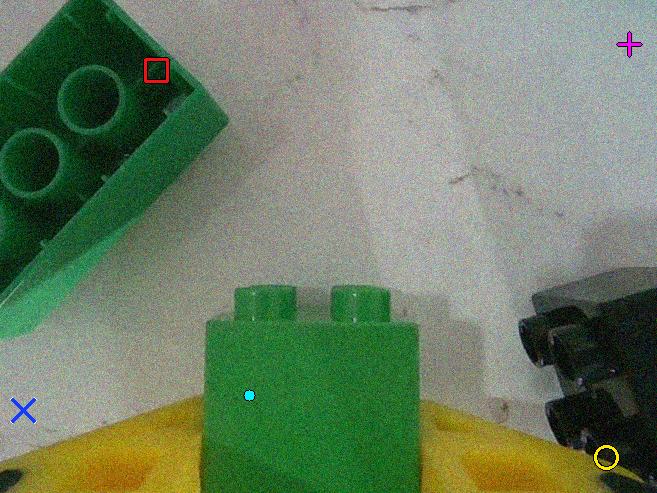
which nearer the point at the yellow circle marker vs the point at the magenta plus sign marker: point at the yellow circle marker
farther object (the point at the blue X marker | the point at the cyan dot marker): point at the blue X marker
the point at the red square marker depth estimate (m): 0.091
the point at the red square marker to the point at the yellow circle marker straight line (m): 0.098
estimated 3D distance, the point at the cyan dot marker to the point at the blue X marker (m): 0.068
